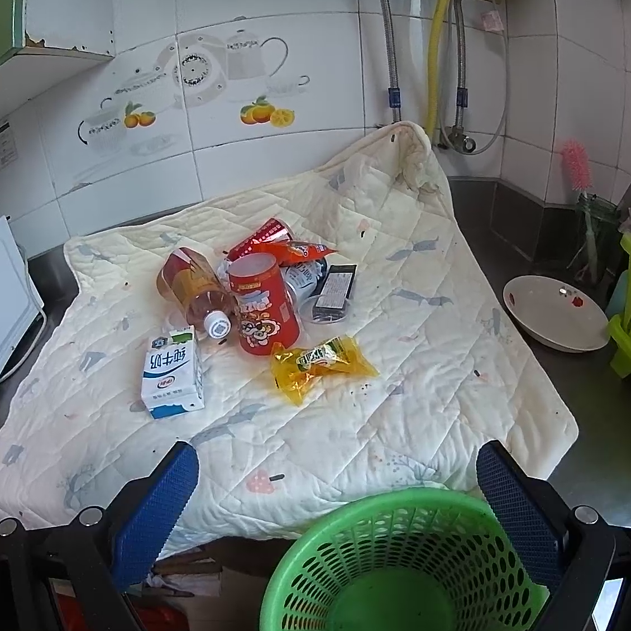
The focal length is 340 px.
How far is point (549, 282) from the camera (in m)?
0.49
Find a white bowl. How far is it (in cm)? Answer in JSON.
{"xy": [556, 312], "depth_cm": 46.1}
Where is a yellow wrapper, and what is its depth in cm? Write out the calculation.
Position in the image: (320, 366)
Endpoints: (274, 381), (360, 349)
Size in the image = sqrt((360 - 274)^2 + (381 - 349)^2) = 92 px
True size ≈ 9.5 cm
Depth = focal length * true size / size in the image = 340 * 9.5 / 92 = 35.1 cm
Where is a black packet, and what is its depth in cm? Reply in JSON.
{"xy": [335, 292], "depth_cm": 47.9}
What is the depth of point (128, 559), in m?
0.06
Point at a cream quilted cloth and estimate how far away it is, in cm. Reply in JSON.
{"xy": [391, 402], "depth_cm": 35.3}
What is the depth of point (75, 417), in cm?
34.9
